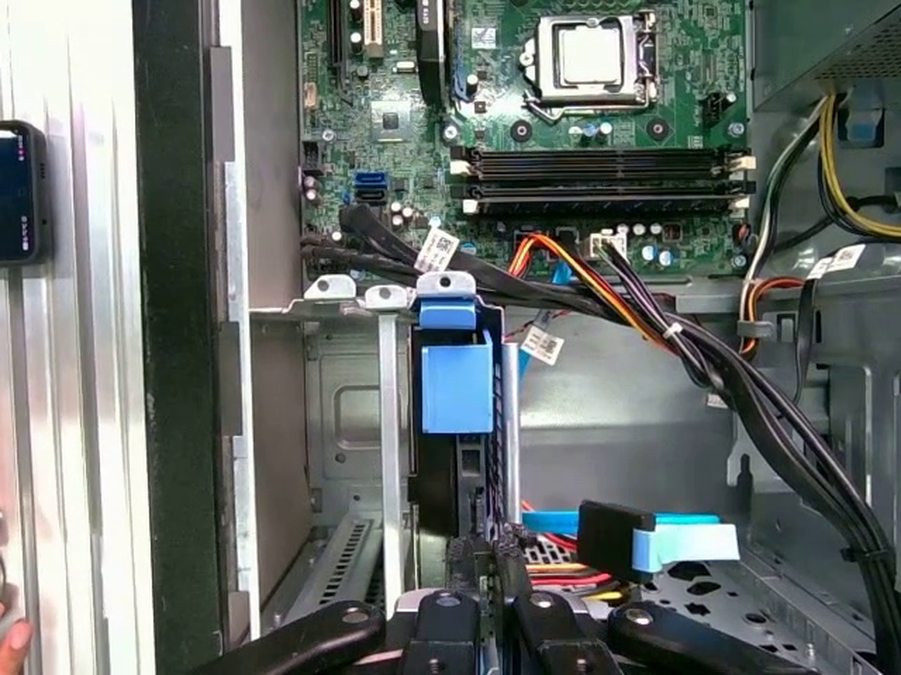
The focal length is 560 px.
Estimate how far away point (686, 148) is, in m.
0.303
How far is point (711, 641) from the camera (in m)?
0.097
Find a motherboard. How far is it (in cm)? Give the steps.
Pixel: (486, 120)
Endpoints: (303, 137), (746, 137)
Size in pixels = 746 - 303 = 443 px
Physical size ~ 24.2 cm
Distance = focal length * physical size / size in pixels = 560 * 24.2 / 443 = 30.6 cm
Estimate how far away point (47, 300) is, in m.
0.320
